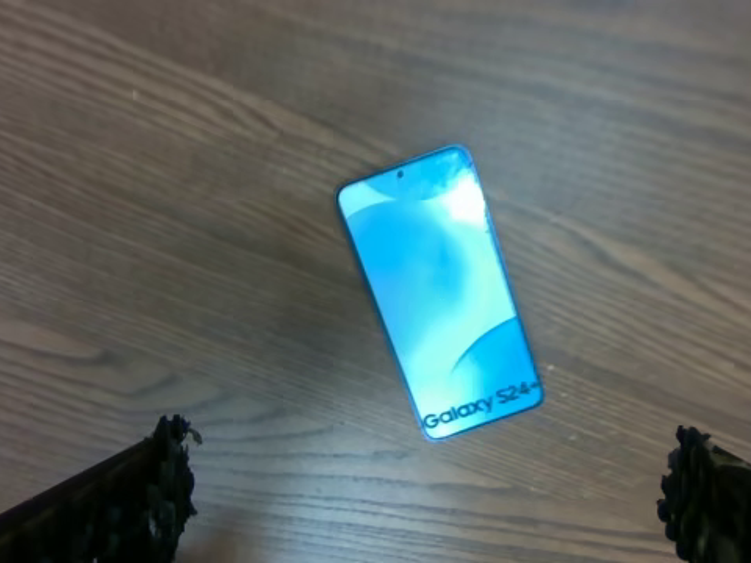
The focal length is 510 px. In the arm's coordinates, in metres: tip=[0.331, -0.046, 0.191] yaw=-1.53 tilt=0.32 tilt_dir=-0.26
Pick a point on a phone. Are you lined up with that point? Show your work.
Phone: at (413, 211)
Going straight down, the gripper lands at: (399, 291)
Gap right in the image: about 0.008 m
Gap up in the image: about 0.044 m
Image right, in the arm's axes = (cos(yaw), sin(yaw)) = (cos(-1.53), sin(-1.53)) = (0.041, -0.999)
Image up, in the arm's axes = (-sin(yaw), cos(yaw)) = (0.999, 0.041)
Move = gap right * image right + gap up * image up = 0.008 * (0.041, -0.999) + 0.044 * (0.999, 0.041) = (0.044, -0.006) m
Target = tip + move = (0.331, -0.046) + (0.044, -0.006) = (0.375, -0.052) m
Length of the move = sqrt(0.044^2 + (-0.006)^2) = 0.044 m
Lined up (within 0.02 m)? 0.044 >= 0.02, so no
